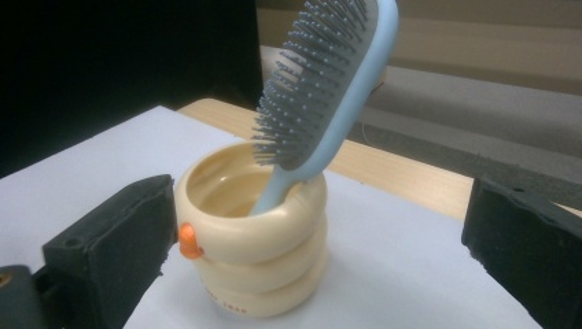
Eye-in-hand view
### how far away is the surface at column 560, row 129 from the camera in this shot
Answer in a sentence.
The surface at column 560, row 129 sits 157.3 cm from the camera.

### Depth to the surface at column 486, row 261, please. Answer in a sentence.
Along the camera's viewing axis, the surface at column 486, row 261 is 8.0 cm out.

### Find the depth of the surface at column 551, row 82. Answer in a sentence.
In camera coordinates, the surface at column 551, row 82 has a depth of 119.1 cm.

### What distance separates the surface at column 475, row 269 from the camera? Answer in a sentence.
Looking through the camera, the surface at column 475, row 269 is about 24.1 cm away.

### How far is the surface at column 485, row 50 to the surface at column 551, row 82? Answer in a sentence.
Measured point to point, the surface at column 485, row 50 and the surface at column 551, row 82 are 28.0 cm apart.

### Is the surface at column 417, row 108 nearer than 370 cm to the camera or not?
yes

